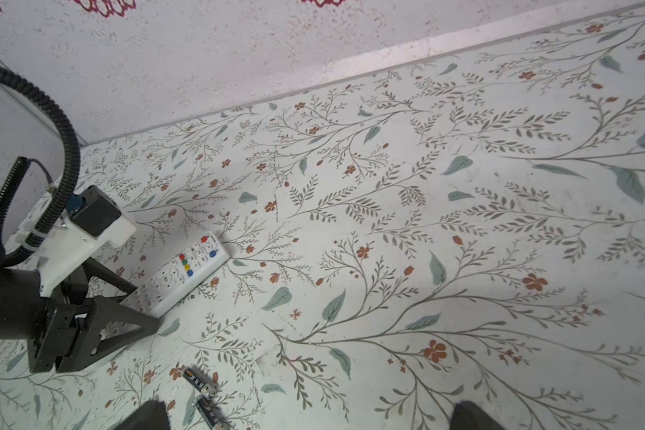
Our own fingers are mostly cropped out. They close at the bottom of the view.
how far the remote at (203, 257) from gripper fingers
I need it in cm. Roughly is fine.

~29 cm.

